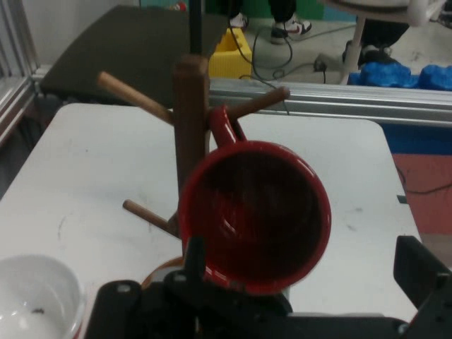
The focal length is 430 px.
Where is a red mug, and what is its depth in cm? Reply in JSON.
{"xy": [253, 199], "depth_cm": 33.8}
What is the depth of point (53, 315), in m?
0.47
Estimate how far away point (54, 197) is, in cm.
63.1
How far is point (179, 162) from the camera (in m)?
0.32
